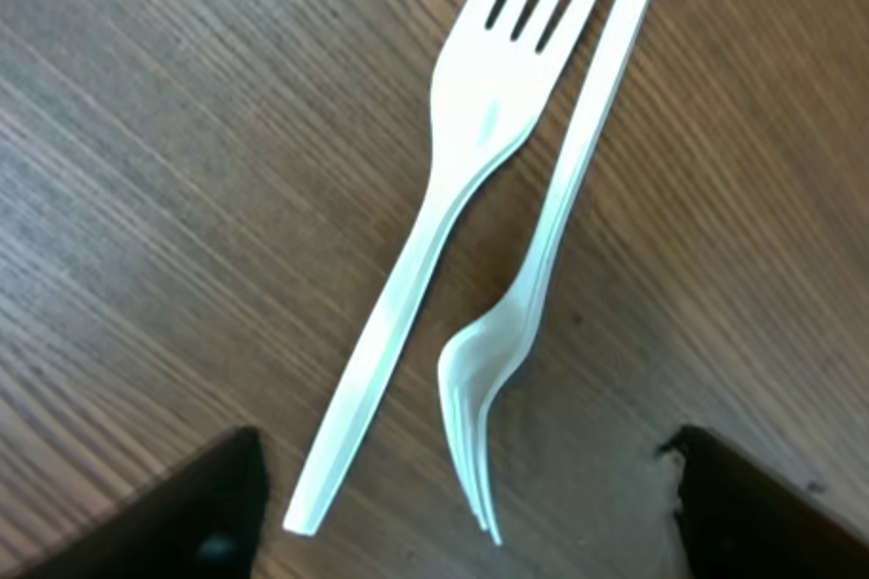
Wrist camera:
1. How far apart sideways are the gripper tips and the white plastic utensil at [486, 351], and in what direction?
0.3 cm to the right.
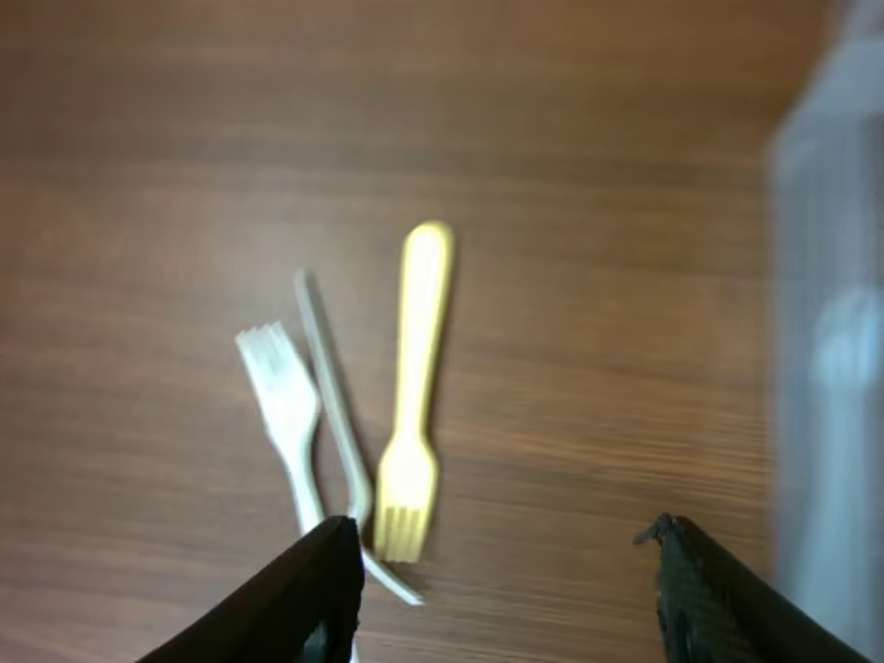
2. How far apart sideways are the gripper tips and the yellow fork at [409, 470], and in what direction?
5.0 cm to the left.
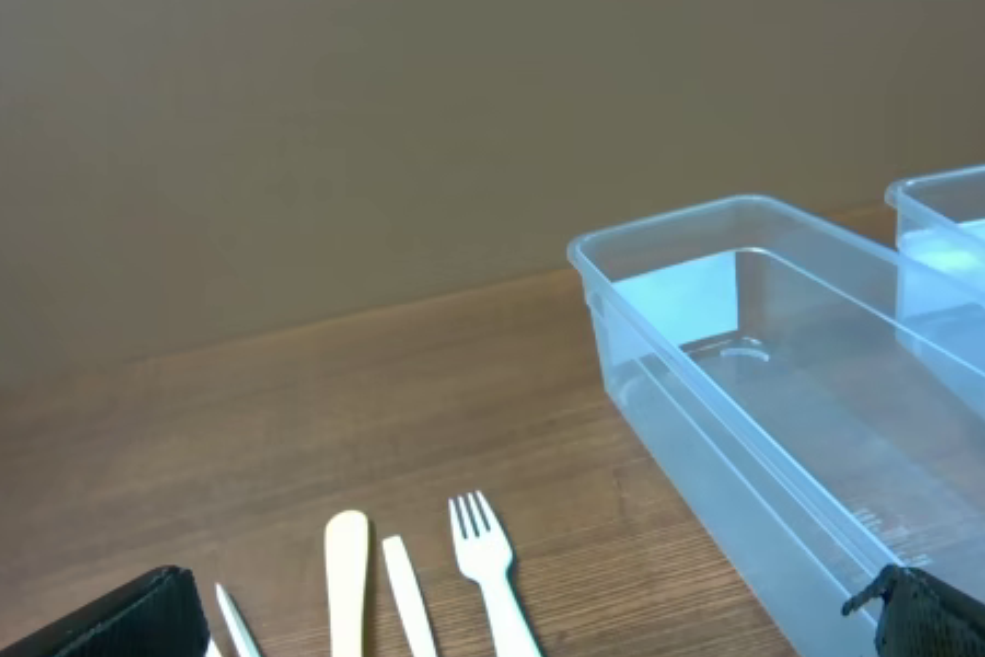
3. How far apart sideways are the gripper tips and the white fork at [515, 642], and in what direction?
1.2 cm to the left.
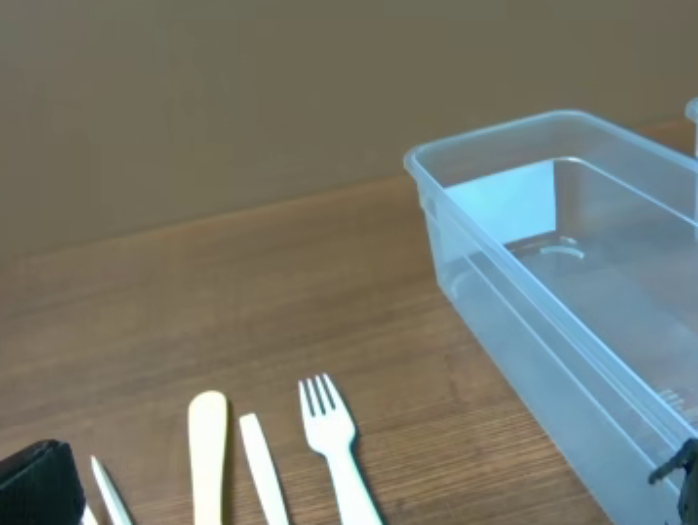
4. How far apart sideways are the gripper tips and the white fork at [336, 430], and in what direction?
2.5 cm to the left.
